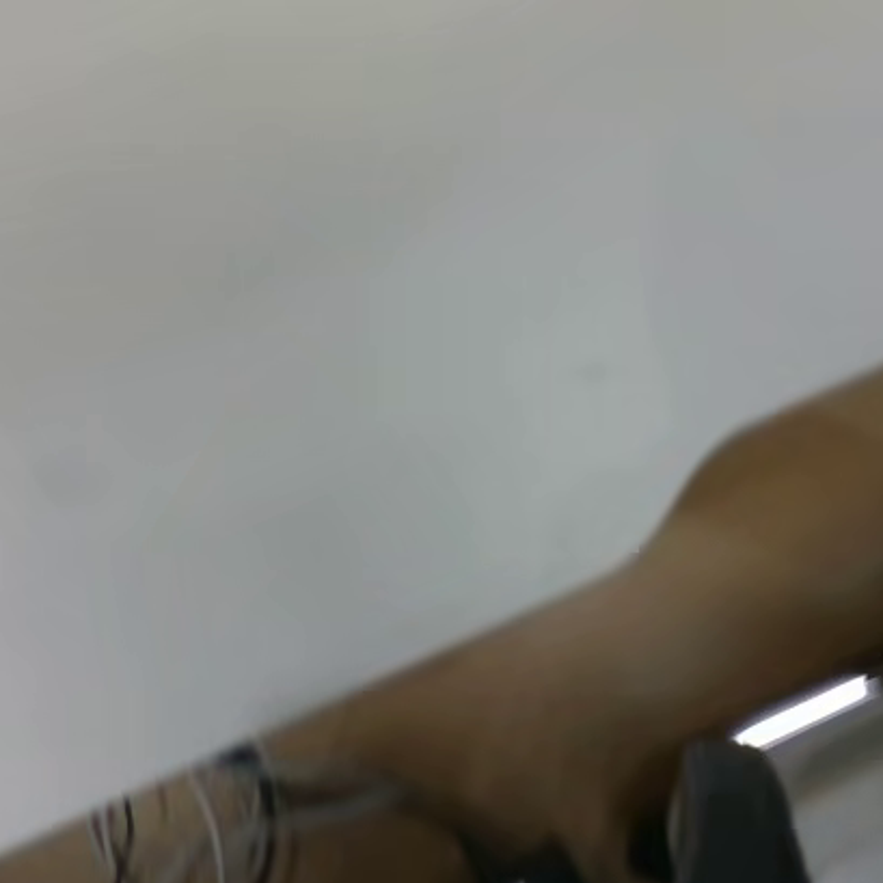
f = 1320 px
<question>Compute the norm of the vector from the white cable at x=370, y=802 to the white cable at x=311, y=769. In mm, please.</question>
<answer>About 67 mm, straight-line.</answer>
